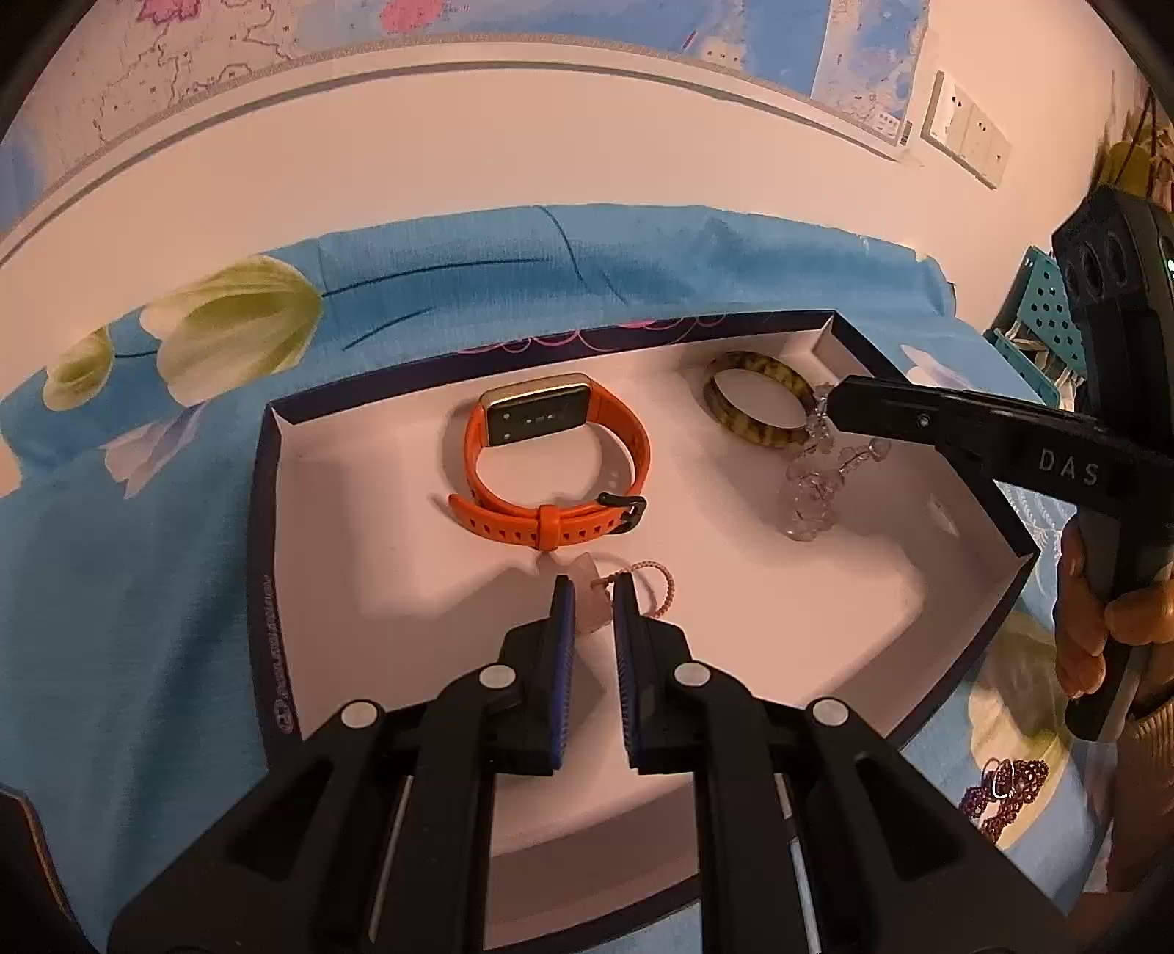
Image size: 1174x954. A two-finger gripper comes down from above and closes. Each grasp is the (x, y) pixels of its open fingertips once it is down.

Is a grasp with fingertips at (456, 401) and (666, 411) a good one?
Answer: No

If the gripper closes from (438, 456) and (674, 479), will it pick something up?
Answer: Yes

